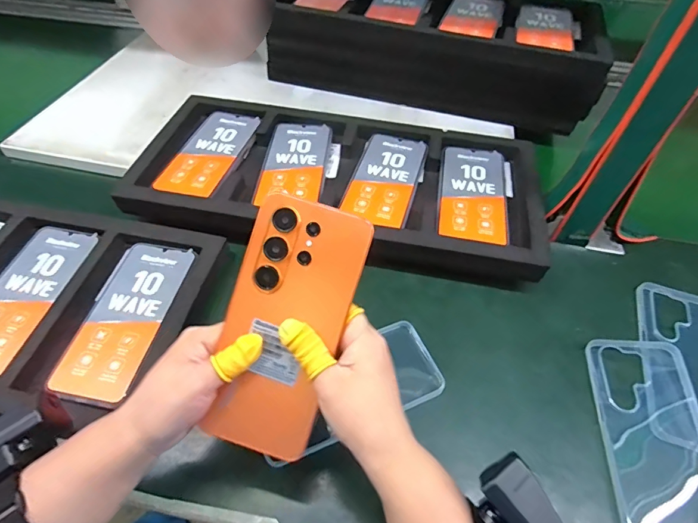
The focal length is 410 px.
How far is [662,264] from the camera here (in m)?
0.50

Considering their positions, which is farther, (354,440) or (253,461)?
(253,461)

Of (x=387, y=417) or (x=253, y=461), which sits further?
(x=253, y=461)

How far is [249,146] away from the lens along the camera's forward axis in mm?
553

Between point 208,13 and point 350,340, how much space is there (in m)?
0.84

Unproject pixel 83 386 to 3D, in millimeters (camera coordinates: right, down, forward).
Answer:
(-237, 112, 367)

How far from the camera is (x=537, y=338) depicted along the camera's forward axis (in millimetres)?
421

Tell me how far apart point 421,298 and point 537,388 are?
141 millimetres

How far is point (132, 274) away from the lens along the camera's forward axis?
44.2 cm

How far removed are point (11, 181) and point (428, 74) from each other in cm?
63.0

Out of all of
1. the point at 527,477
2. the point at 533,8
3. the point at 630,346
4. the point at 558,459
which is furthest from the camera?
the point at 533,8

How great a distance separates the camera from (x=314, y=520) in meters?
0.33

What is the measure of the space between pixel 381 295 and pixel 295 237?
201 millimetres

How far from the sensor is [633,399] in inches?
14.88

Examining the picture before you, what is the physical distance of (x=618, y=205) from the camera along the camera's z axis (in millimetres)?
451

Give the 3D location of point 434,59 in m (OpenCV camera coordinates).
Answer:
(0.124, -0.294, 0.599)

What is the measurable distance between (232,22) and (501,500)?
0.94 metres

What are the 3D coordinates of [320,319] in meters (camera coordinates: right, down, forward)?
(-0.019, 0.038, 0.274)

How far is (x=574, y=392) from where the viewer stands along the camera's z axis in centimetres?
39.1

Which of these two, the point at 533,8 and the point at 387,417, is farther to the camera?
the point at 533,8

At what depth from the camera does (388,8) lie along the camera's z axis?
24.54 inches

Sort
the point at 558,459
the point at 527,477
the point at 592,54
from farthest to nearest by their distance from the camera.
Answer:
the point at 592,54, the point at 558,459, the point at 527,477

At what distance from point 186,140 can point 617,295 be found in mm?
560
